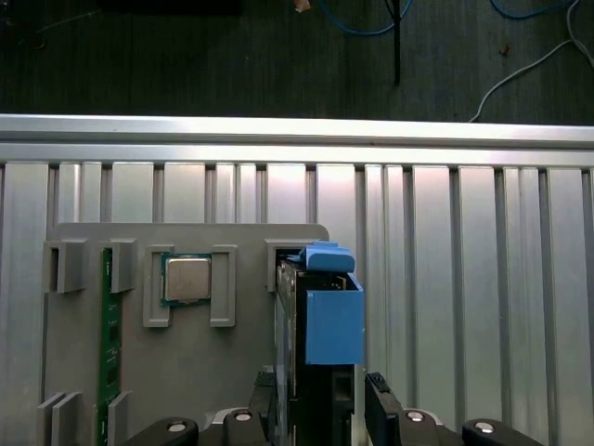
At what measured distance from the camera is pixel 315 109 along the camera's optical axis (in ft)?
3.660

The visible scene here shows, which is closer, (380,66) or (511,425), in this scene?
(511,425)

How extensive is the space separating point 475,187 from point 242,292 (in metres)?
0.206

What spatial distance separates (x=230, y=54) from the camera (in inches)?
43.65

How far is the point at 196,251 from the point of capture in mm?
268

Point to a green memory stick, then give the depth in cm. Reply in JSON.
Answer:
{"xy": [112, 325], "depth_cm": 25.0}

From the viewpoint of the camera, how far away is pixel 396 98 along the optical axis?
1.137m

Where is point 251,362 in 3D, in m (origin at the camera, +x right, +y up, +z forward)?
(-0.034, -0.100, 0.269)

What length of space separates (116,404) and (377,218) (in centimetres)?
22.8

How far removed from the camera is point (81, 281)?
0.258 metres

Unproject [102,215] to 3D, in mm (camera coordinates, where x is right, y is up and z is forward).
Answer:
(-146, 9, 273)

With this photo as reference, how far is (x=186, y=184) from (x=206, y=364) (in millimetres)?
135

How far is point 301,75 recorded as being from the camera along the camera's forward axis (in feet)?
3.669

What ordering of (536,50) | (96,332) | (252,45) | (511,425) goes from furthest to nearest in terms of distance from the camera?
(536,50)
(252,45)
(511,425)
(96,332)

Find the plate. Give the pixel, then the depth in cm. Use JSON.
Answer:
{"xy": [185, 372], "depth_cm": 26.5}

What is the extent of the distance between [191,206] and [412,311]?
0.627ft

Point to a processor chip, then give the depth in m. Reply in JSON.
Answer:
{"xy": [187, 280], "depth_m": 0.259}

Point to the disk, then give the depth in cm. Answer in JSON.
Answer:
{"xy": [333, 325], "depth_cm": 12.8}

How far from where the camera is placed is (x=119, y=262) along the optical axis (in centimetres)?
24.5

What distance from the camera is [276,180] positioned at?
0.286 meters
